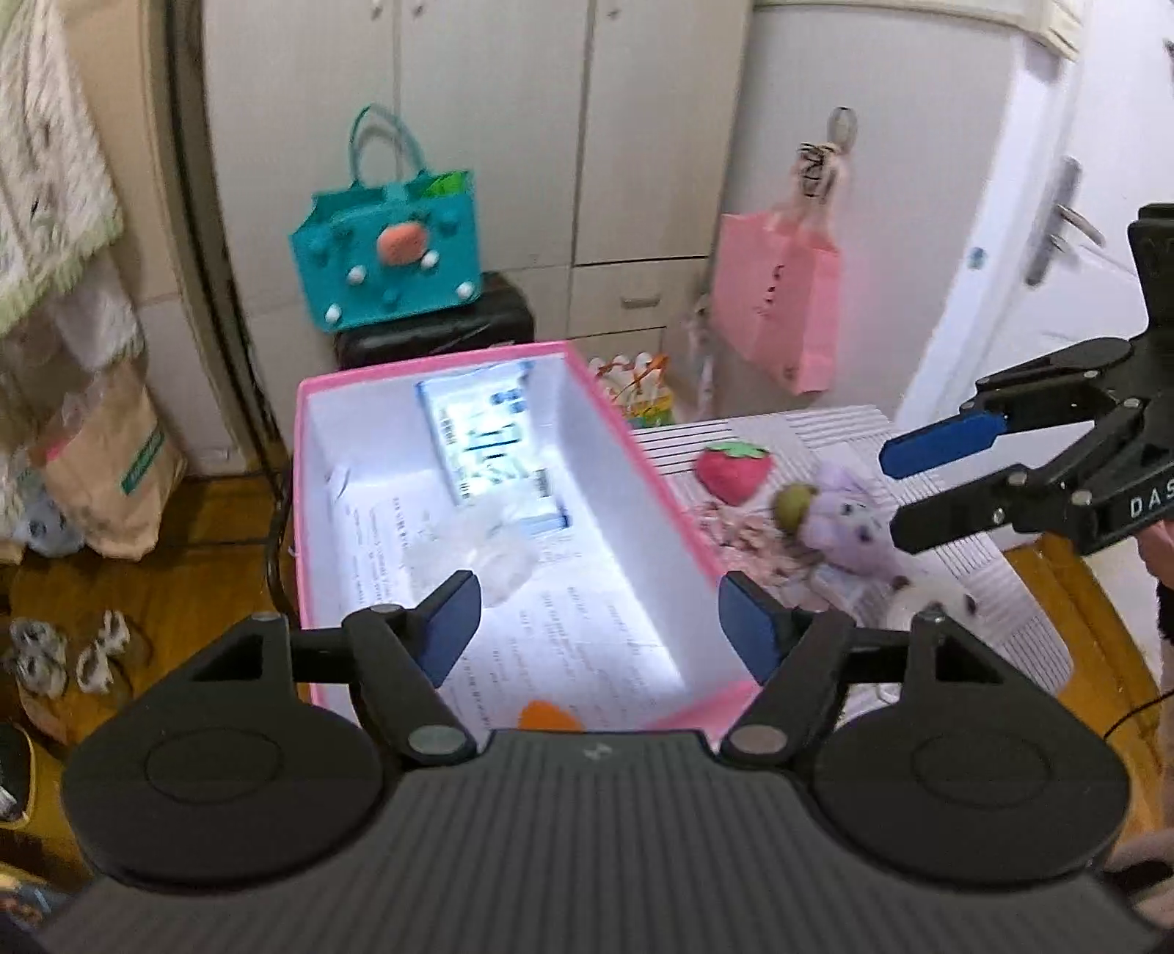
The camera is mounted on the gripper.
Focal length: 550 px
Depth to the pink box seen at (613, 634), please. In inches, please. 13.5in
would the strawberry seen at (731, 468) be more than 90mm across no
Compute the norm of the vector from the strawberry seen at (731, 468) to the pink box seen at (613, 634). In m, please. 0.170m
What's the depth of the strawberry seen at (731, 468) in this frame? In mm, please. 432mm
